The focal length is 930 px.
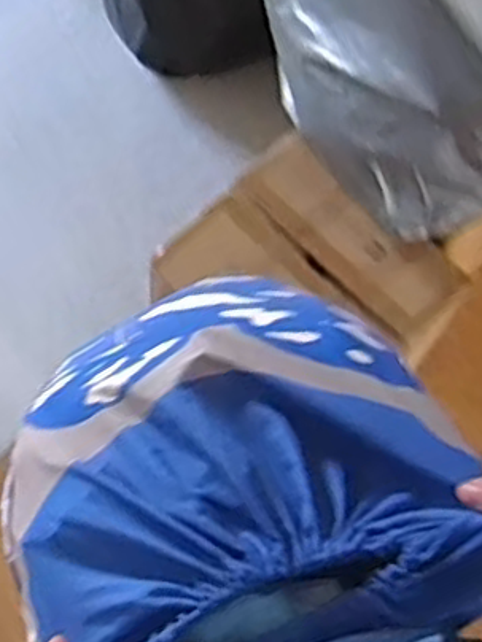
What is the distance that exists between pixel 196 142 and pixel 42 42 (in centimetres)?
37.0

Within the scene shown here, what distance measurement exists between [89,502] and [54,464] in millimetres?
42

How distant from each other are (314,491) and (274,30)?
931 millimetres

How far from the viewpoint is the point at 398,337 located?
124.9 cm

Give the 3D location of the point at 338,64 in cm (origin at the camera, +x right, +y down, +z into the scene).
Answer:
(11.5, -30.8, 117.2)

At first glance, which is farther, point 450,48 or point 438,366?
point 438,366

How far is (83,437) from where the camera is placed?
60.6 centimetres

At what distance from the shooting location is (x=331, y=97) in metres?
1.21

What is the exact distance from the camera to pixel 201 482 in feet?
1.87

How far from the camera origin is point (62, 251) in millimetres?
1712

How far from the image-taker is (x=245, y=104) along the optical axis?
1730 mm

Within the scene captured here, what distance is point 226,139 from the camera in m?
1.78

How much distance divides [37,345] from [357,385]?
113.0 cm

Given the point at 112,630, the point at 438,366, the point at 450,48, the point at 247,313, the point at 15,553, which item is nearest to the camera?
the point at 112,630

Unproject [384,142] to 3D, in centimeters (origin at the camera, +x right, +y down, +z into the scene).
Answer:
(17.0, -21.3, 116.0)

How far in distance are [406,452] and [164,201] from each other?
4.141 ft

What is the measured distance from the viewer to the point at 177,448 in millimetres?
584

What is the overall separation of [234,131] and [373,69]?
65.7cm

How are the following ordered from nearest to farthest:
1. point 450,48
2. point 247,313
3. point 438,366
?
point 247,313, point 450,48, point 438,366

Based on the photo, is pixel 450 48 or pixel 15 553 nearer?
pixel 15 553

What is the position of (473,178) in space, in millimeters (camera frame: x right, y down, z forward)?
(275, -167, 1154)

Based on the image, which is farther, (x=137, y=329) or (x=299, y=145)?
(x=299, y=145)

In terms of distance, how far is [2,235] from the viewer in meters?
1.71
